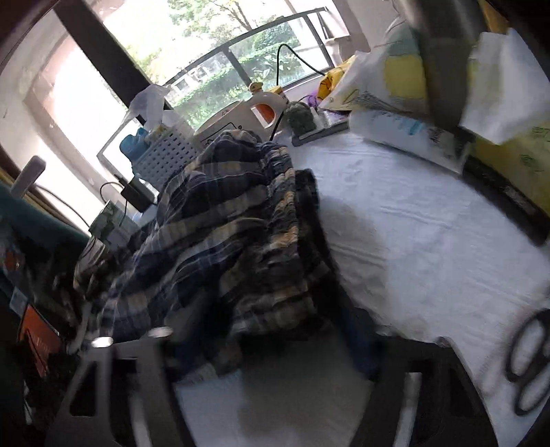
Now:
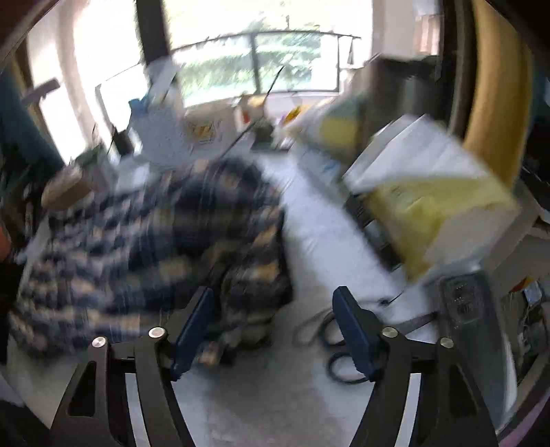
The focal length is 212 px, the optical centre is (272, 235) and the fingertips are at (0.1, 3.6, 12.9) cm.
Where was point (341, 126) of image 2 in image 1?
[407, 68]
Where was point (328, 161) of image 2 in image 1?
[408, 122]
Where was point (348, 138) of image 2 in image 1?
[418, 84]
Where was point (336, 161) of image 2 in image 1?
[417, 119]
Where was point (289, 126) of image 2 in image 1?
[333, 97]
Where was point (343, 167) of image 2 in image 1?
[429, 125]
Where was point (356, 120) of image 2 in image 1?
[419, 57]
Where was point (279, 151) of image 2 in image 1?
[332, 130]
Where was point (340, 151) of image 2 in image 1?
[414, 105]
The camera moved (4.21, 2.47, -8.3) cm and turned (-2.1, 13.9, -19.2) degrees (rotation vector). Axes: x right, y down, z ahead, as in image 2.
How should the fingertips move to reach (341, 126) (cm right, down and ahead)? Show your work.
In image 1: (407, 68)
Lens distortion: too large to triangulate
Estimated depth ≈ 20.9 cm
Right of the camera ≈ 7.8 cm
Down from the camera ≈ -12.4 cm
Offset = (right, down, depth) - fingertips = (7.8, -12.4, 20.9) - (0.1, 3.6, 12.9) = (7.7, -16.0, 8.0) cm
Would closing now pinch that exact spot? no
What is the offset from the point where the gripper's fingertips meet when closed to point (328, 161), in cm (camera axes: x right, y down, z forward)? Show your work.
In image 1: (408, 122)
Lens distortion: too large to triangulate
Estimated depth ≈ 24.7 cm
Right of the camera ≈ 7.0 cm
Down from the camera ≈ -9.2 cm
Offset = (right, down, depth) - fingertips = (7.0, -9.2, 24.7) - (0.1, 3.6, 12.9) = (6.9, -12.8, 11.8) cm
Would closing now pinch that exact spot? no
